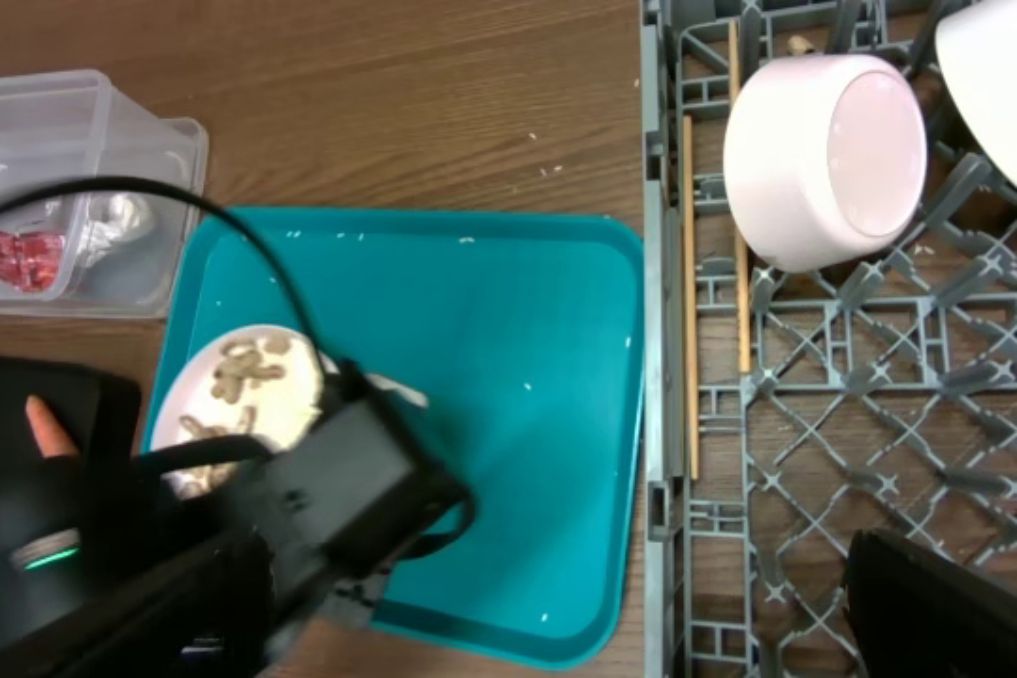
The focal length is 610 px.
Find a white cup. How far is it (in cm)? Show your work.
Position in the image: (825, 125)
Edge pixels: (824, 57), (824, 264)
Size in pixels = 264 − 57 = 207 px
Real size ≈ 10.2 cm
Distance = focal length × real size ÷ size in pixels = 610 × 10.2 ÷ 207 = 30.1 cm
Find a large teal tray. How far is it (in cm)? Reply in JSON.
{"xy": [483, 304], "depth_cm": 45.8}
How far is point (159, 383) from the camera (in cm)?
51.5
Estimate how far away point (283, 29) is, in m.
0.569
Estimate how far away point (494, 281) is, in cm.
45.9
